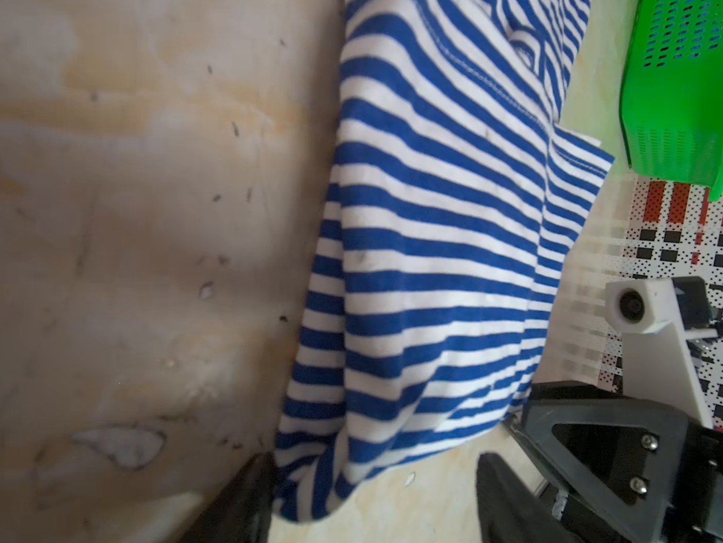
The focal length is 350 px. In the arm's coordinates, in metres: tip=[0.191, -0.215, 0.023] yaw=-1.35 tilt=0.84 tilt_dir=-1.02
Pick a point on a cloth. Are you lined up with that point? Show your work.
Cloth: at (434, 266)
Spot straight below the gripper: (368, 477)
Gap right in the picture ~ 0.023 m
Gap up in the picture ~ 0.051 m
Picture right, in the arm's axes = (cos(yaw), sin(yaw)) = (cos(-1.35), sin(-1.35)) = (0.219, -0.976)
Picture up, in the arm's axes = (-sin(yaw), cos(yaw)) = (0.976, 0.219)
Move = gap right * picture right + gap up * picture up = 0.023 * (0.219, -0.976) + 0.051 * (0.976, 0.219) = (0.055, -0.011) m
New position = tip + move = (0.191, -0.215) + (0.055, -0.011) = (0.246, -0.226) m
Distance to move = sqrt(0.055**2 + (-0.011)**2) = 0.056 m
Lined up (within 0.02 m)? 0.056 >= 0.02, so no
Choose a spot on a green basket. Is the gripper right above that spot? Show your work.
Green basket: at (691, 78)
Spot straight below the gripper: (368, 477)
Gap right in the picture ~ 0.408 m
Gap up in the picture ~ 0.170 m
Picture right, in the arm's axes = (cos(yaw), sin(yaw)) = (cos(-1.35), sin(-1.35)) = (0.219, -0.976)
Picture up, in the arm's axes = (-sin(yaw), cos(yaw)) = (0.976, 0.219)
Move = gap right * picture right + gap up * picture up = 0.408 * (0.219, -0.976) + 0.170 * (0.976, 0.219) = (0.255, -0.361) m
New position = tip + move = (0.191, -0.215) + (0.255, -0.361) = (0.446, -0.576) m
Distance to move = sqrt(0.255**2 + (-0.361)**2) = 0.442 m
Lined up (within 0.02 m)? 0.442 >= 0.02, so no
